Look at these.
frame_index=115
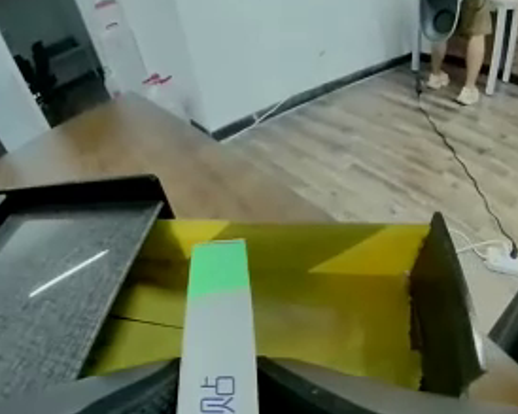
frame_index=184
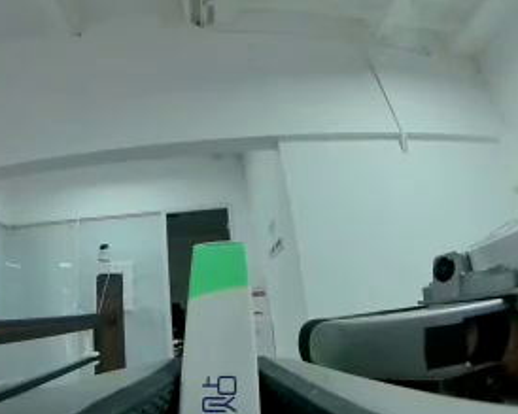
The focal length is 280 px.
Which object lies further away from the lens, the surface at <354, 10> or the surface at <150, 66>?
The surface at <354, 10>
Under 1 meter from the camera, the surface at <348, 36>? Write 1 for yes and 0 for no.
0
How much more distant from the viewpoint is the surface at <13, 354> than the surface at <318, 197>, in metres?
Approximately 0.38 meters
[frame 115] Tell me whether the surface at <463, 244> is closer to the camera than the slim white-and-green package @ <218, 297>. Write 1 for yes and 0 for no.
0
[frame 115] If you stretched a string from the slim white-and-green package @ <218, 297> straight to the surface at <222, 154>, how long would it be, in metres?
Approximately 0.30 meters
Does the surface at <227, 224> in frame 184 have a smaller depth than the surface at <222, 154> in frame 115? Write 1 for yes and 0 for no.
0
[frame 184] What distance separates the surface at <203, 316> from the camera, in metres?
Approximately 0.10 meters
